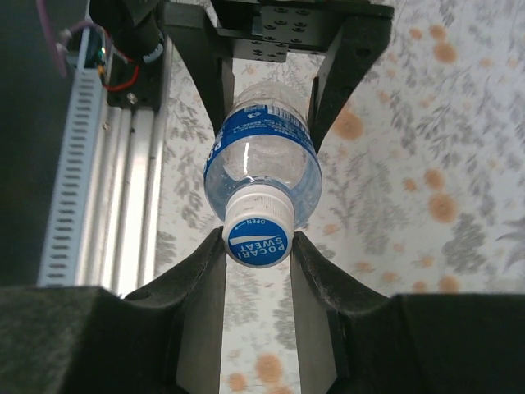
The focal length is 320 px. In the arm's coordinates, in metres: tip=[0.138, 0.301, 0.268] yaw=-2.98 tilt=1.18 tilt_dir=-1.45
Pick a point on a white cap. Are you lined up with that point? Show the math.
White cap: pixel (258, 238)
Going straight down, the gripper lands at: (260, 237)
Error right in the picture ≈ -0.003 m
Error up in the picture ≈ -0.004 m
Picture right, in the arm's axes = (cos(yaw), sin(yaw)) = (cos(-2.98), sin(-2.98)) = (-0.987, -0.161)
Picture up, in the arm's axes = (-sin(yaw), cos(yaw)) = (0.161, -0.987)
Move = error right × picture right + error up × picture up = -0.003 × (-0.987, -0.161) + (-0.004) × (0.161, -0.987) = (0.002, 0.004) m
Goal = tip + move = (0.138, 0.301) + (0.002, 0.004) = (0.140, 0.305) m
Distance to move = √(0.002² + 0.004²) = 0.004 m
Lined up (within 0.02 m)? 0.004 < 0.02, so yes
